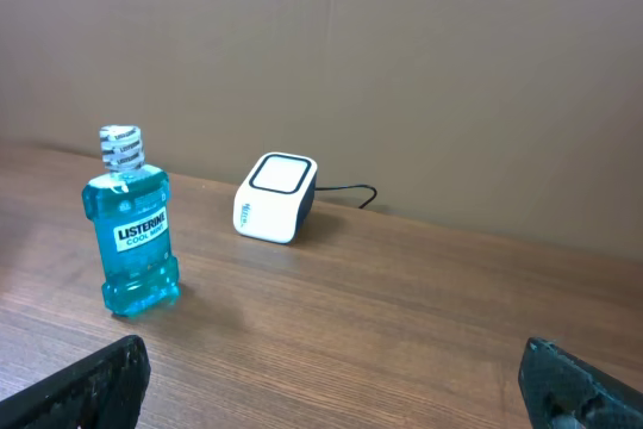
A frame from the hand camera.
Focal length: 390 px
(1) Give the lateral move that would center the gripper on the mouthwash bottle. (in cm) No need to be exact.
Solution: Left 18 cm
(2) From the fingertips, how far forward (along the gripper axis) is the mouthwash bottle (cm)? No need to be exact.
Solution: 23 cm
